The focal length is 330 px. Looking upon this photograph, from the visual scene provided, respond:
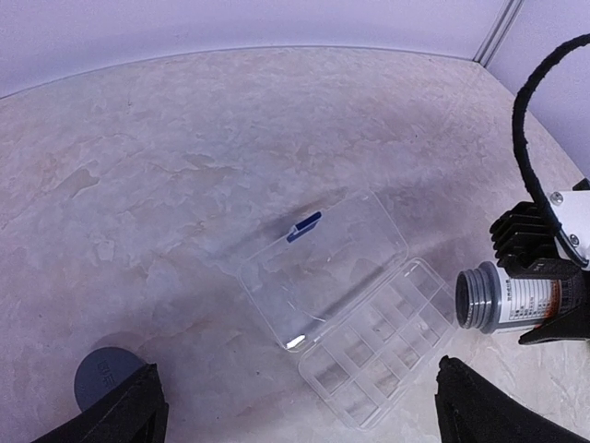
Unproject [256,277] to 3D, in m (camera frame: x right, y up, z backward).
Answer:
(-0.028, -0.039, -0.227)

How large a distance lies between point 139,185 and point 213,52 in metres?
0.25

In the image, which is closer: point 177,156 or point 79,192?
point 79,192

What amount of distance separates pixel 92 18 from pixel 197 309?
0.38 m

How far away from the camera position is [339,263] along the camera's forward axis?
0.25 m

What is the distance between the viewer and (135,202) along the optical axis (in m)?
0.24

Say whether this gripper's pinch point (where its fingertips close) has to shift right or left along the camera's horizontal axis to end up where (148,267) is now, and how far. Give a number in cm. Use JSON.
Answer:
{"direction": "left", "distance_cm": 10.5}

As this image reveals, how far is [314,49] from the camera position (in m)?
0.44

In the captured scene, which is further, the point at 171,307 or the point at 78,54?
the point at 78,54

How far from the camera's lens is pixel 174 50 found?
0.39m

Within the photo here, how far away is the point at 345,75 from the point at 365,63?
6.8cm

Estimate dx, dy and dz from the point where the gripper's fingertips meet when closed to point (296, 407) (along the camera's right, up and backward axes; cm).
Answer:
(-0.1, -6.5, -8.7)

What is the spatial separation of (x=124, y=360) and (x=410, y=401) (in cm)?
18.9

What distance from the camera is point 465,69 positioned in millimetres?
554

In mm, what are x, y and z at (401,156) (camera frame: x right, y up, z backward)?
(114, 71, -336)

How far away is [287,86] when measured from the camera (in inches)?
14.49

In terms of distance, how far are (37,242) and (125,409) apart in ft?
0.68

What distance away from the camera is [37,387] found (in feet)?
0.48

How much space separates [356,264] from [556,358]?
0.772 feet

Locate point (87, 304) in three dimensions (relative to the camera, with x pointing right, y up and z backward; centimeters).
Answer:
(-14.3, -5.6, -18.7)

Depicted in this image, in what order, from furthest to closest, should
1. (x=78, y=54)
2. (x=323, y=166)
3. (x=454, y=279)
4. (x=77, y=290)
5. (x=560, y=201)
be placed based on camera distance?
(x=78, y=54), (x=323, y=166), (x=454, y=279), (x=77, y=290), (x=560, y=201)

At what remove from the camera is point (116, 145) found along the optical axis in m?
0.27

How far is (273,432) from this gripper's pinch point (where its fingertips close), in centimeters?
10.9

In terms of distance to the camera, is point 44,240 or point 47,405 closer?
point 47,405

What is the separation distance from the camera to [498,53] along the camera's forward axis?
0.62 meters

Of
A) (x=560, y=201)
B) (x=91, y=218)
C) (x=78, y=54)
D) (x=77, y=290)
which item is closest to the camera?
(x=560, y=201)

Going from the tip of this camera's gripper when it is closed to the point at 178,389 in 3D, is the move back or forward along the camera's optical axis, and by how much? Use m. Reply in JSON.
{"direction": "forward", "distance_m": 0.079}
